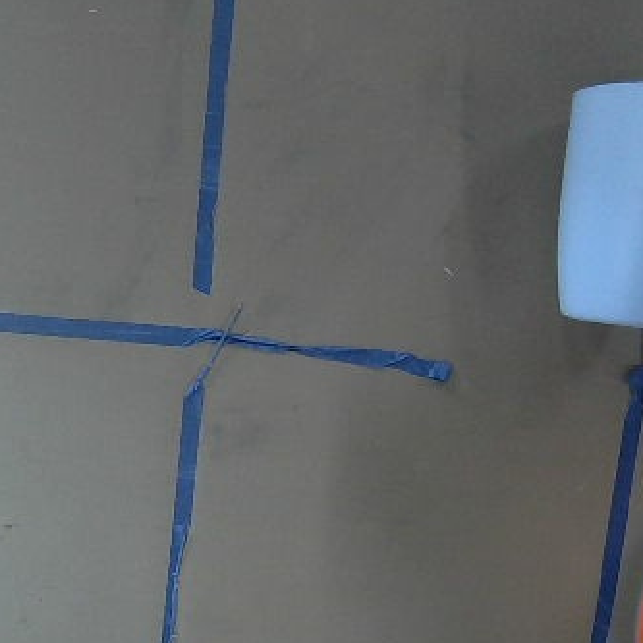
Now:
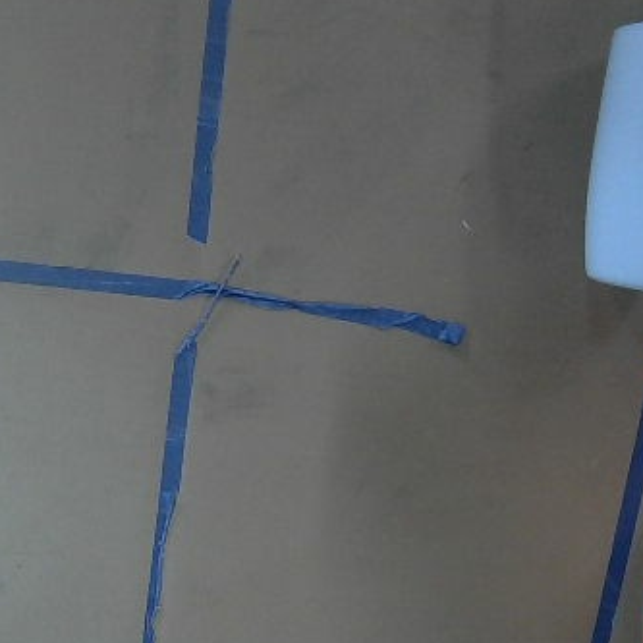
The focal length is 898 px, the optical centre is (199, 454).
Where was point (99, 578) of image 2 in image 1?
[117, 609]
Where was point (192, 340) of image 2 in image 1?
[199, 383]
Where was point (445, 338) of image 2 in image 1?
[433, 376]
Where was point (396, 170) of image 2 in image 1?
[382, 224]
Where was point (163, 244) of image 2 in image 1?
[170, 296]
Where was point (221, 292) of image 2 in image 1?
[225, 338]
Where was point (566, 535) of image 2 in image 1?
[558, 558]
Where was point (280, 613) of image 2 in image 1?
[290, 639]
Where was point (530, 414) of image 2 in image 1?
[517, 444]
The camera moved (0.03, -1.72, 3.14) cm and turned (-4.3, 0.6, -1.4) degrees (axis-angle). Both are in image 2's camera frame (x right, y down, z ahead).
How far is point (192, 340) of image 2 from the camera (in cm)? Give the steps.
Match in image 1: (199, 383)
Lens distortion: small
With the camera's turn undone = (199, 383) rotated by (4.3, -0.6, 1.4) degrees = (192, 315)
Disparity in y = 315 - 340 = -25 px
Pixels from centre = 315 - 454 = -139 px
Depth = (focal length * move down - pixels from centre * move ahead) / disparity = (898 * (-1.72) - (-139) * 3.14) / (-25) = (-1544.56 - (-436.46)) / (-25) = -1108.1 / (-25) = 44.3 cm
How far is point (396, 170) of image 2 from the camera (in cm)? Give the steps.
Match in image 1: (382, 224)
Lens distortion: small
With the camera's turn undone = (382, 224) rotated by (4.3, -0.6, 1.4) degrees = (383, 156)
Disparity in y = 156 - 170 = -14 px
Pixels from centre = 156 - 454 = -298 px
Depth = (focal length * move down - pixels from centre * move ahead) / disparity = (898 * (-1.72) - (-298) * 3.14) / (-14) = (-1544.56 - (-935.72)) / (-14) = -608.84 / (-14) = 43.5 cm
